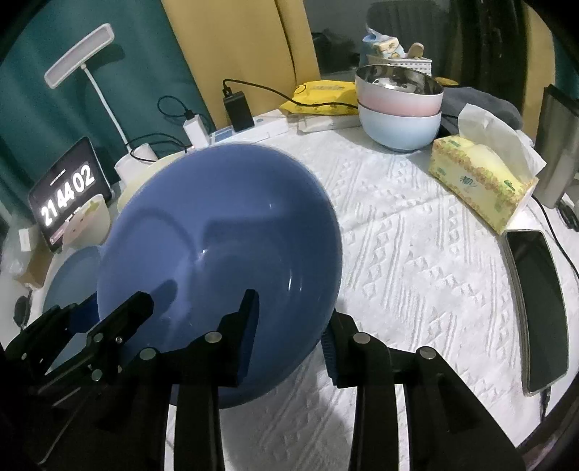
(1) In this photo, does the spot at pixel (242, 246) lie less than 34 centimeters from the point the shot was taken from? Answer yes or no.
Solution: Yes
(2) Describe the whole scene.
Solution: A black gripper is holding a large blue, rounded container, probably a bowl, over a table with a white patterned covering. Around it are stacked bowls, a tissue box, a phone-like dark device, a digital clock and some cables. Behind the table are a teal surface, yellowish curtain-like panels and a dark window-like area.
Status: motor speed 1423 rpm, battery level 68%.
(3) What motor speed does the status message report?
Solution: The reported motor speed is 1423 rpm.
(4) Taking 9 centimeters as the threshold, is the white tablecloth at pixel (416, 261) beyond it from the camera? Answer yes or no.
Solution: Yes
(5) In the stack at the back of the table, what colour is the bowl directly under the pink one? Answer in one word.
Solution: Blue
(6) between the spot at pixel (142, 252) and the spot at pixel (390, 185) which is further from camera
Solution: The spot at pixel (390, 185)
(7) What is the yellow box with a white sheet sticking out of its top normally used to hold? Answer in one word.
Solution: Tissues
